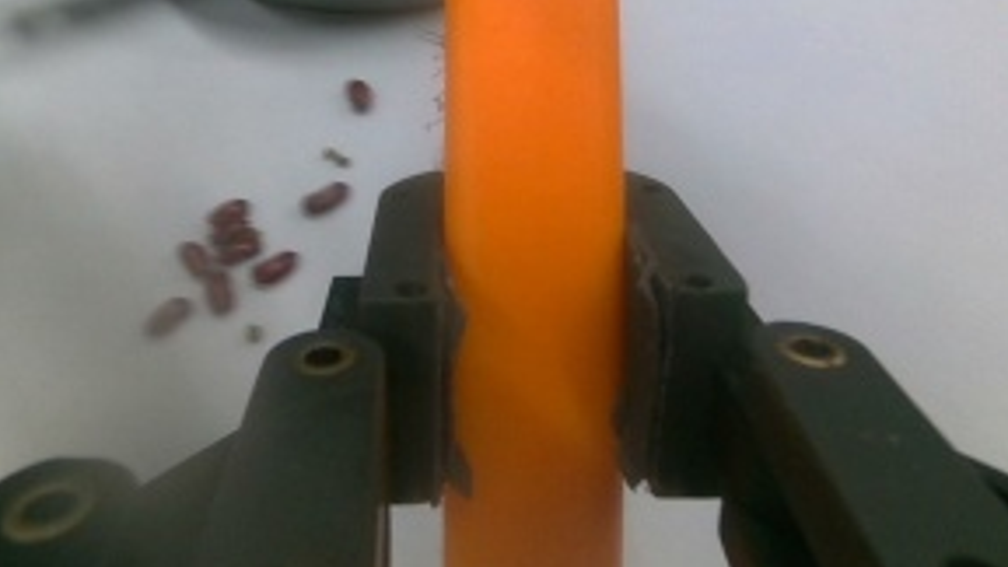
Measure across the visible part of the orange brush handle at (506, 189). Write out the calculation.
Actual span ≈ 2.0 cm
Opposite edges: (442, 189), (624, 189)
Apparent span = 624 - 442 = 182 px
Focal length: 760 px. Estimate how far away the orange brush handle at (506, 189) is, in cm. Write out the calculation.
Distance from the camera = focal length * actual span / apparent span = 760 * 2.0 / 182 = 8.4 cm
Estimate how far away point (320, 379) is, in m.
0.067
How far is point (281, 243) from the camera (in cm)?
26.6
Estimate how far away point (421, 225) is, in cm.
9.1
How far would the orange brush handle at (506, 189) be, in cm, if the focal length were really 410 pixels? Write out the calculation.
Distance from the camera = focal length * actual span / apparent span = 410 * 2.0 / 182 = 4.5 cm
